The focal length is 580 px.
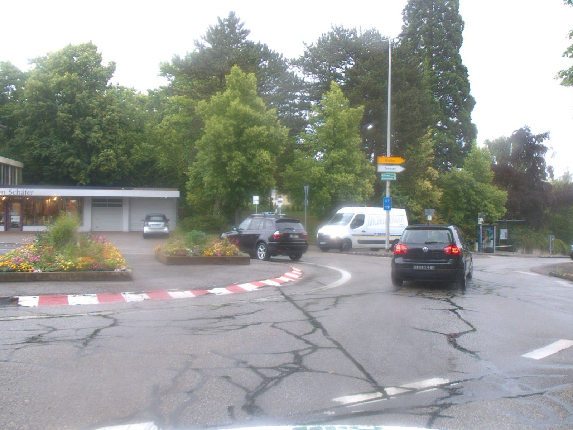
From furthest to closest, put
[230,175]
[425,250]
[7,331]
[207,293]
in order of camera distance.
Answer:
1. [230,175]
2. [425,250]
3. [207,293]
4. [7,331]

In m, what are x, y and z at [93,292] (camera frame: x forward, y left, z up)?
(11.23, 3.70, -1.41)

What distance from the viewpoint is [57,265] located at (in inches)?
506

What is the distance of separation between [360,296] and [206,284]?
3.32 metres

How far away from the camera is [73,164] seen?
56488mm

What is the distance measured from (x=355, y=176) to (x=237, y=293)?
94.6 feet

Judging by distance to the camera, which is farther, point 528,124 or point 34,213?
point 528,124

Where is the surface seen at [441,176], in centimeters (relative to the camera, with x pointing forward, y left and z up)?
(5039, -1366, 327)

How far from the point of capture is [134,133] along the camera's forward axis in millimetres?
65860

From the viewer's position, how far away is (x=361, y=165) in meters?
42.3

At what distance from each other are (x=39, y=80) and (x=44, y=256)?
49.1 m

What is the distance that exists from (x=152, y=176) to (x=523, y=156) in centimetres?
3759

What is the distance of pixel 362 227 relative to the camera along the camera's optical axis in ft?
102

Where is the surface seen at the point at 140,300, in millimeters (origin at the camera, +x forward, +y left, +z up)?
(11018, 2750, -1527)

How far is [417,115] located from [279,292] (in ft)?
117

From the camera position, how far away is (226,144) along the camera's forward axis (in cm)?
3599

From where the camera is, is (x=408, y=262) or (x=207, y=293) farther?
(x=408, y=262)

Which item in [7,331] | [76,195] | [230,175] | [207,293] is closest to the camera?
[7,331]

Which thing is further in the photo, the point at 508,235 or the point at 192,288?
the point at 508,235

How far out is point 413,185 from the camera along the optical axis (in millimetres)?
44845

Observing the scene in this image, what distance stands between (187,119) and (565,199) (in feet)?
124

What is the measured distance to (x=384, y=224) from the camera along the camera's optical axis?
32007 mm

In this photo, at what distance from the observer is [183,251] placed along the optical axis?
1738 centimetres
